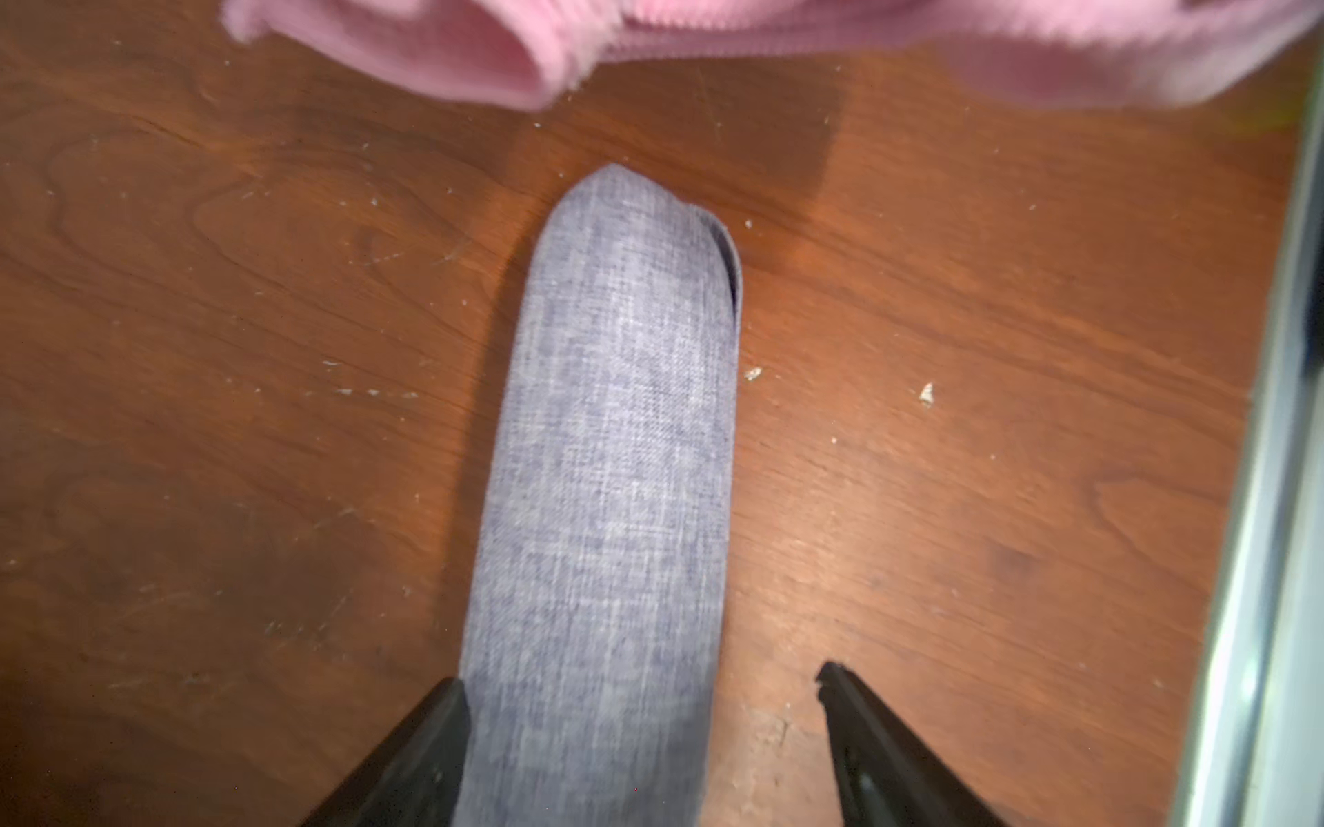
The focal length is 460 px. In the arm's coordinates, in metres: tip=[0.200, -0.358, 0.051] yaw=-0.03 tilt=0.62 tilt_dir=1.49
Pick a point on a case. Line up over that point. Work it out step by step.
Case: at (616, 430)
Where the gripper would land: (654, 662)
Gap right in the image ~ -0.008 m
Gap up in the image ~ 0.049 m
Image right, in the arm's axes = (cos(yaw), sin(yaw)) = (cos(-0.03), sin(-0.03)) = (1.000, -0.030)
Image up, in the arm's axes = (-sin(yaw), cos(yaw)) = (0.030, 1.000)
Move = gap right * image right + gap up * image up = -0.008 * (1.000, -0.030) + 0.049 * (0.030, 1.000) = (-0.007, 0.049) m
New position = tip + move = (0.200, -0.358) + (-0.007, 0.049) = (0.193, -0.309) m
Length of the move = sqrt((-0.007)**2 + 0.049**2) = 0.049 m
Already lined up (within 0.02 m)? 0.049 >= 0.02, so no
